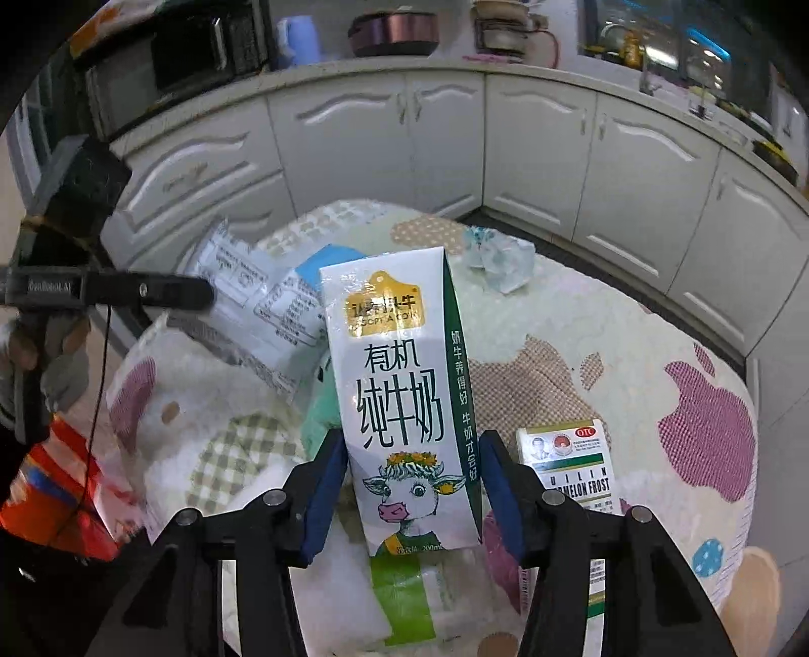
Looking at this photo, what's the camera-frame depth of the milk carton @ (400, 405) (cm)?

11

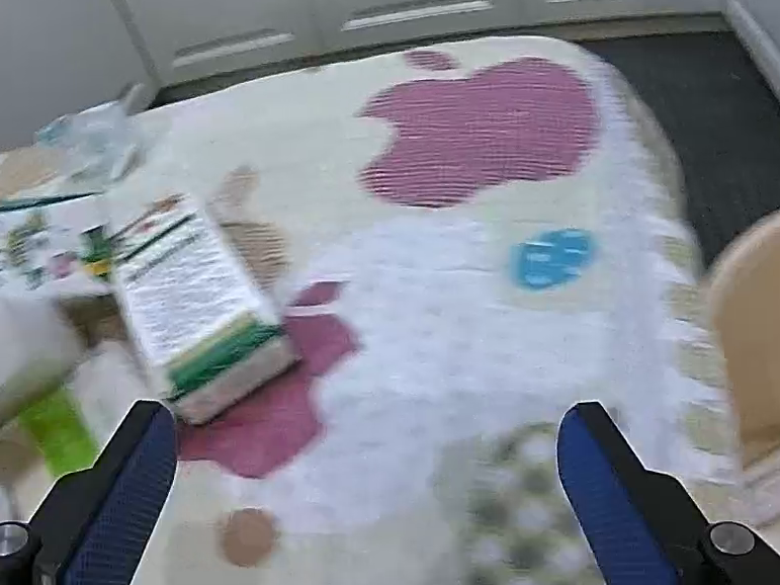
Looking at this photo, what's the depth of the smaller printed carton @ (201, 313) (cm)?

23

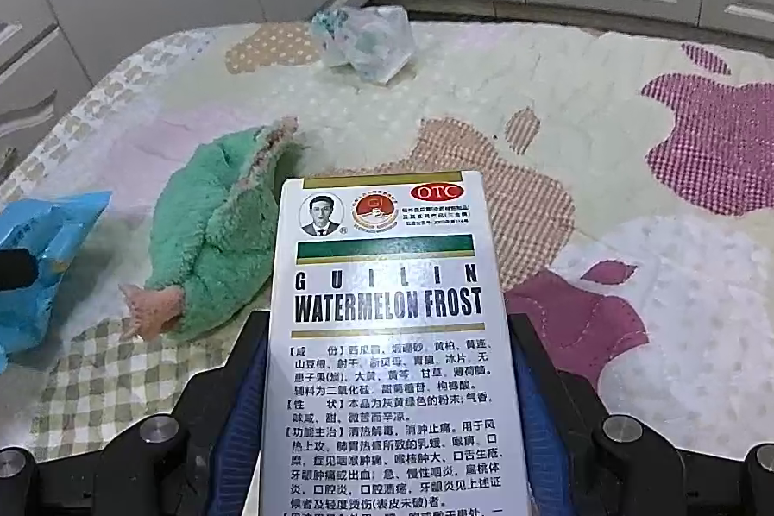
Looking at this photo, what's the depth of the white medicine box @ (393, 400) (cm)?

10

